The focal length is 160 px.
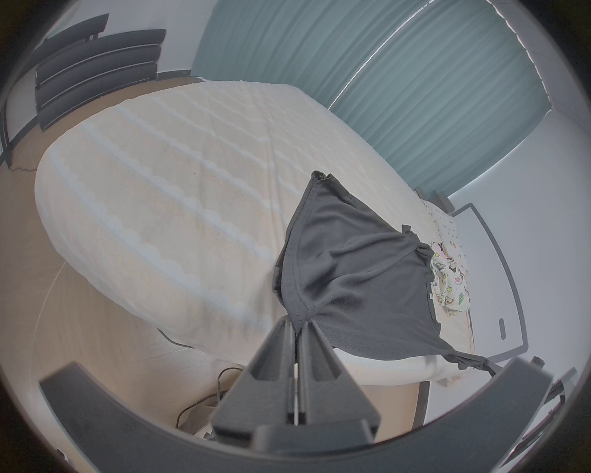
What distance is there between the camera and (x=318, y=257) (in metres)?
0.225

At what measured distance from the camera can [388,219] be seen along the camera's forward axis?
1.619 feet

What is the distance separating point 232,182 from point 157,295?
0.579 feet

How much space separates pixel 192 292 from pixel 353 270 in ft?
0.767

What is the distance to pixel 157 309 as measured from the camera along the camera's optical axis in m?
0.121

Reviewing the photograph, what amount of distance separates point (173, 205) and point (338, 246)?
246 mm

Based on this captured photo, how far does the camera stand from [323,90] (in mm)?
1131

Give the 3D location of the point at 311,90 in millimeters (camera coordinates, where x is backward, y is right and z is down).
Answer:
(-1150, 153, -1356)

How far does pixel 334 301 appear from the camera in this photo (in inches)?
8.06

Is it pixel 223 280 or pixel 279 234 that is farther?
pixel 279 234

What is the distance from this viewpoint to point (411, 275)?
15.59 inches

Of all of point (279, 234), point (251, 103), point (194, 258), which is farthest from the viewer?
point (251, 103)

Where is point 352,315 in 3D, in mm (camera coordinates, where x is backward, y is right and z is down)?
(-214, 85, 116)

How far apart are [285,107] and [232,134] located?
40.4cm

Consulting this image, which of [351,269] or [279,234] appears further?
[351,269]

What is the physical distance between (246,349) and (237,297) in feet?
0.194

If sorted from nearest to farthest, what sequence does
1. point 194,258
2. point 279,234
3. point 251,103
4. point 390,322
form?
1. point 194,258
2. point 279,234
3. point 390,322
4. point 251,103

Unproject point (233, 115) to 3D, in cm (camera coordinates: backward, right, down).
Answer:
(-31.8, -14.9, -29.7)

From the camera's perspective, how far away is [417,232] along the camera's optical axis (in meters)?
0.659

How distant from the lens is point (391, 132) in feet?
4.053

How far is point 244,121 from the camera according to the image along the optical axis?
0.329 meters

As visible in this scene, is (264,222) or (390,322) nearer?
(264,222)

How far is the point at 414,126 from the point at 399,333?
1.771m
